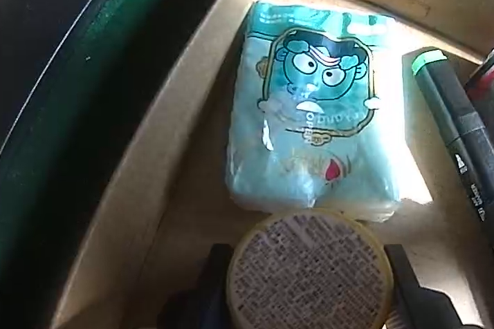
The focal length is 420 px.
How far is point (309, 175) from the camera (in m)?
0.125
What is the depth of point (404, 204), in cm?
14.7
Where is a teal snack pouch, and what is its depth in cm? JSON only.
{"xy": [317, 121], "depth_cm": 13.2}
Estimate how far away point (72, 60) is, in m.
0.148
